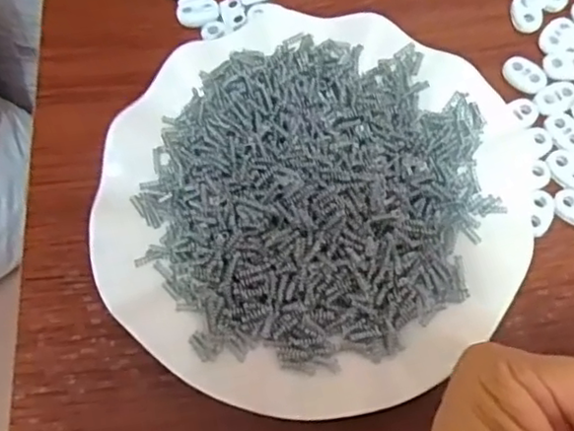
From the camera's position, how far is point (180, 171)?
29.6cm

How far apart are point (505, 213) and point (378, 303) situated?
7.0cm

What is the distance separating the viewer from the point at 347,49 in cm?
31.3

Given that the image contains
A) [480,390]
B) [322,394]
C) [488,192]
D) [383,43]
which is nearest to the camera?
[480,390]

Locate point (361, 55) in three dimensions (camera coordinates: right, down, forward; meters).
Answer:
(0.036, -0.078, 0.314)

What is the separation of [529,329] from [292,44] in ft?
0.563

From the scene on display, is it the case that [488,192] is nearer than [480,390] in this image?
No

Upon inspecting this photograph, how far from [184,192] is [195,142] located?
2.4 cm

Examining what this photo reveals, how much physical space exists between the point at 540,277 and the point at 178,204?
0.168 metres

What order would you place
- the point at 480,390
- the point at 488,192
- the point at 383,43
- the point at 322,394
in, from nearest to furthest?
the point at 480,390
the point at 322,394
the point at 488,192
the point at 383,43

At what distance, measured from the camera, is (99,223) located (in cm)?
28.3

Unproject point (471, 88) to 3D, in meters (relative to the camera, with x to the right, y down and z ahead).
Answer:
(0.086, -0.059, 0.300)

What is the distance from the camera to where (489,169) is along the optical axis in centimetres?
28.8

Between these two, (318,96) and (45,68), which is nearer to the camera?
(318,96)

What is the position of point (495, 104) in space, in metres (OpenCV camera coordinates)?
(0.096, -0.052, 0.297)

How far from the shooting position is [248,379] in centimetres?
26.0

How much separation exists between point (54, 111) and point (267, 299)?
0.156 metres

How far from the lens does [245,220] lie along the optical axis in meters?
0.284

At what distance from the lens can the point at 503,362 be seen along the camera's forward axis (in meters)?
0.187

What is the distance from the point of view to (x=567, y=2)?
1.096 feet

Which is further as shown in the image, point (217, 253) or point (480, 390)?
point (217, 253)

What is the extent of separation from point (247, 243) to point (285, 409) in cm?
7.1

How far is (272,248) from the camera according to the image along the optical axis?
0.921 ft
